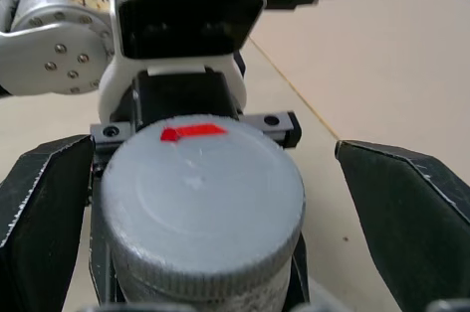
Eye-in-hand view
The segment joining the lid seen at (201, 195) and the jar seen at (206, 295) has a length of 2.1 centimetres.
